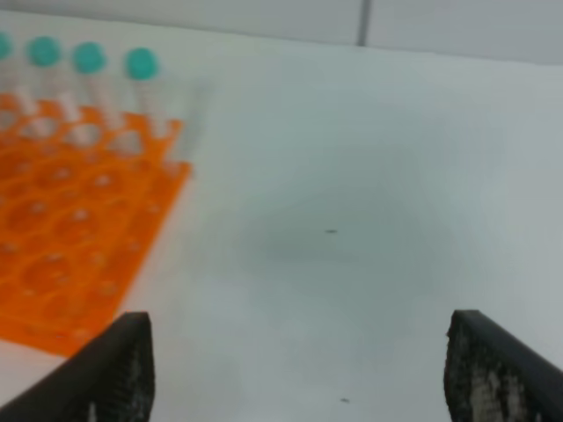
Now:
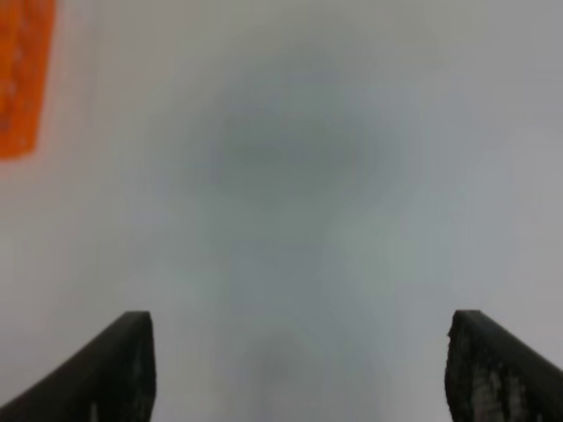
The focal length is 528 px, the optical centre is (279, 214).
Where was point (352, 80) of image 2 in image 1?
hidden
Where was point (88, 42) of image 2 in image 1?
[219, 230]
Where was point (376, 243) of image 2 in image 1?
out of view
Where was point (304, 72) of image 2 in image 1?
hidden
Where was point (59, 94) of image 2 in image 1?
[165, 286]
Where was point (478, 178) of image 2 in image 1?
out of view
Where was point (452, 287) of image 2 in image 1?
out of view
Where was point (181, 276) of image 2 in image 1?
out of view
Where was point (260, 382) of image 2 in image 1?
out of view
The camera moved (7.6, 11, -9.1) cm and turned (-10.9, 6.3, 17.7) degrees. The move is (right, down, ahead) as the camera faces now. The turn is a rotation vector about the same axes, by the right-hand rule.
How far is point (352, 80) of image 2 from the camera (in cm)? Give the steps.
Same point in image 1: hidden, so can't triangulate
Depth by eye ≈ 42.4 cm
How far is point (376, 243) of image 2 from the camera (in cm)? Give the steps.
Same point in image 1: out of view, so can't triangulate
Depth by eye ≈ 36.7 cm
